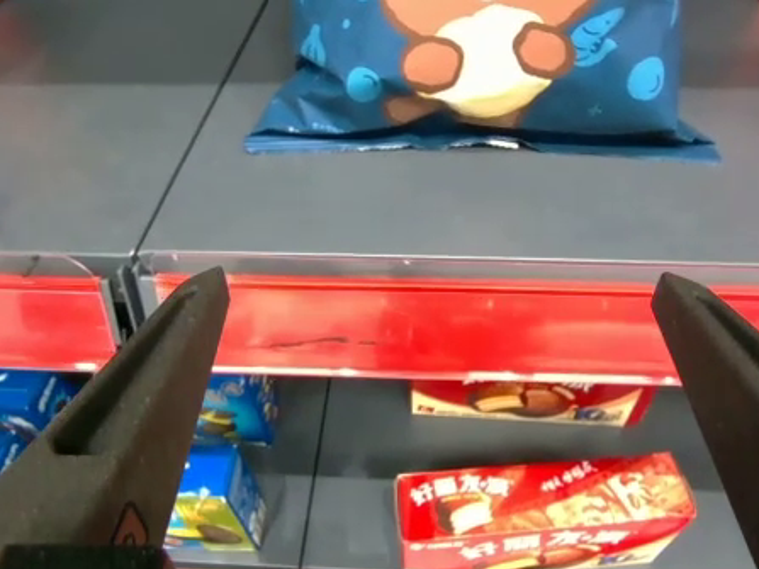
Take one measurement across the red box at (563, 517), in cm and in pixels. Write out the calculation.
Actual span ≈ 23.7 cm
Edge pixels: (402, 531), (693, 506)
Apparent span = √((693 − 402)² + (531 − 506)²) = 292 px
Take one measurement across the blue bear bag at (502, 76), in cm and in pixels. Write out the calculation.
Actual span ≈ 16.5 cm
Edge pixels: (295, 73), (677, 79)
Apparent span = √((677 − 295)² + (79 − 73)²) = 382 px
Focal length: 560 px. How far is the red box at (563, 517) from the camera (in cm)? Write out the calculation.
Depth = focal length × actual span / apparent span = 560 × 23.7 / 292 = 45.5 cm
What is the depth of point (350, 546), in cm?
53.3
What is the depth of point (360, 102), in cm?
23.6
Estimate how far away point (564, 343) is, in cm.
21.4
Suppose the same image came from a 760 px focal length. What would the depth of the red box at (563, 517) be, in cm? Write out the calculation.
Depth = focal length × actual span / apparent span = 760 × 23.7 / 292 = 61.7 cm
